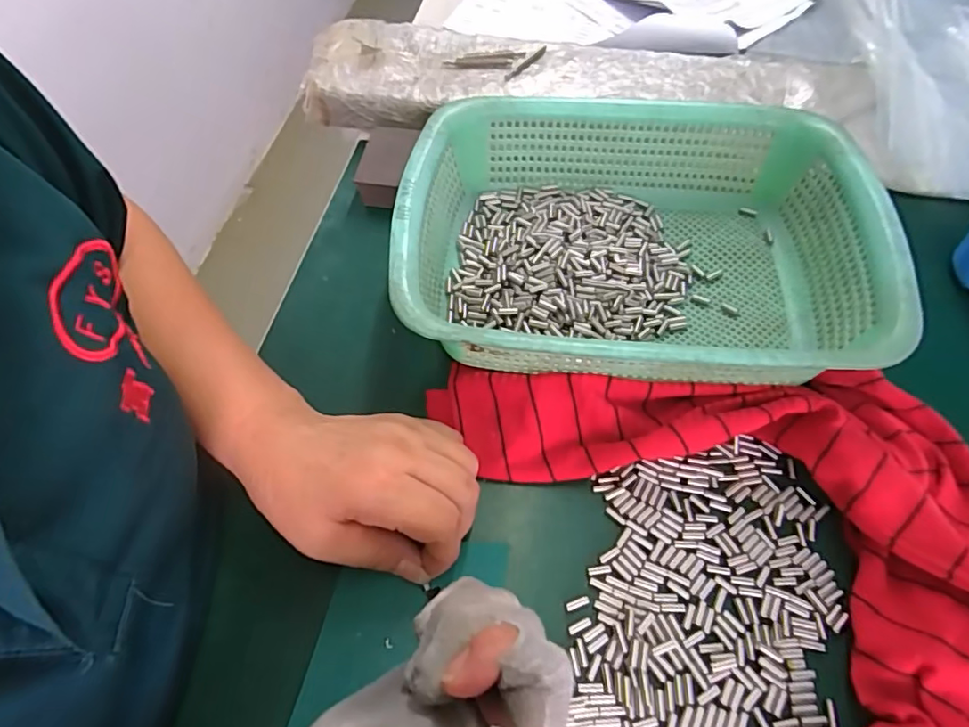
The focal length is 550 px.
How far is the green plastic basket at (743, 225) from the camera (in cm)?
37.7
